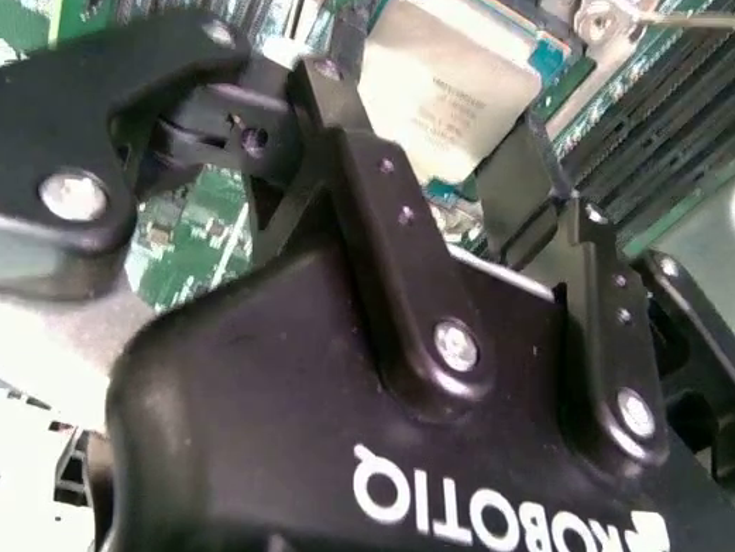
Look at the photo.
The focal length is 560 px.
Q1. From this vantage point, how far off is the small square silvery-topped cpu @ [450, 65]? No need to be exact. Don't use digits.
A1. One hundred thirty millimetres

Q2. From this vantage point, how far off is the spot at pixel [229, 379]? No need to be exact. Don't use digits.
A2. Fifty-three millimetres

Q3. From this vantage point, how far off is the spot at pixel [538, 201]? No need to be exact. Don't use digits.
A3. One hundred fourteen millimetres

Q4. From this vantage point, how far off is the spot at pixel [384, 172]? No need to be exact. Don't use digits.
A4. Seventy-eight millimetres

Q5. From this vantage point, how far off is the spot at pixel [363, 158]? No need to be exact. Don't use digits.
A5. Seventy-eight millimetres

